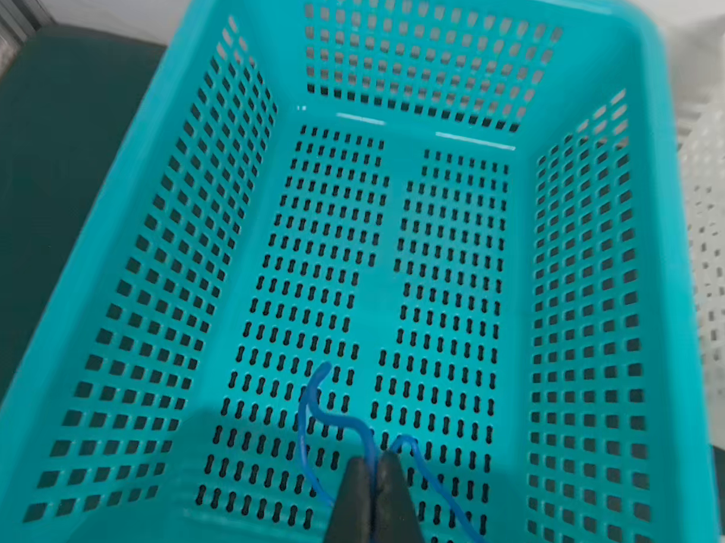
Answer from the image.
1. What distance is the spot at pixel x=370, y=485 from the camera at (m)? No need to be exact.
That's 0.09 m.
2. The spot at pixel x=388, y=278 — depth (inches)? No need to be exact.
The camera is 11 in from the spot at pixel x=388, y=278.
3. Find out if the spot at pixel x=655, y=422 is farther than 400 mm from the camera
No
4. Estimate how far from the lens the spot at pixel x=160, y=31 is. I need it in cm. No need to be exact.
That's 35 cm.
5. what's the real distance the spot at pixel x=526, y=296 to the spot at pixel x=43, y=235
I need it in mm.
It comes to 339 mm.
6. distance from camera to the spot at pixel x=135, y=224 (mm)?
It's about 183 mm away.
